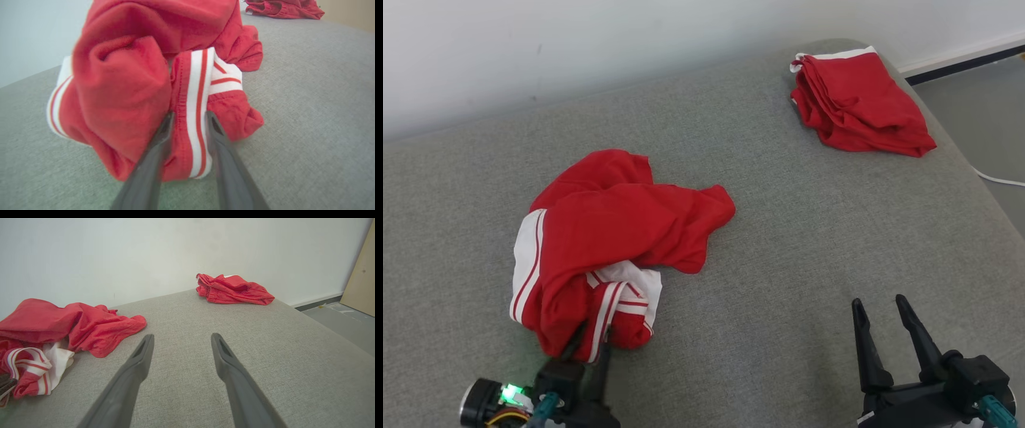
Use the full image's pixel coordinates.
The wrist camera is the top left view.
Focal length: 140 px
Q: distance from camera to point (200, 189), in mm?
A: about 100 mm
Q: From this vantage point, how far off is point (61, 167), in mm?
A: about 107 mm
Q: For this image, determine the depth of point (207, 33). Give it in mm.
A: about 130 mm
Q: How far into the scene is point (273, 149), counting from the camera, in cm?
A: about 11.8 cm
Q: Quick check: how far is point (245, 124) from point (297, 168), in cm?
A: about 5.7 cm
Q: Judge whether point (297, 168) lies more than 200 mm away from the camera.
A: no
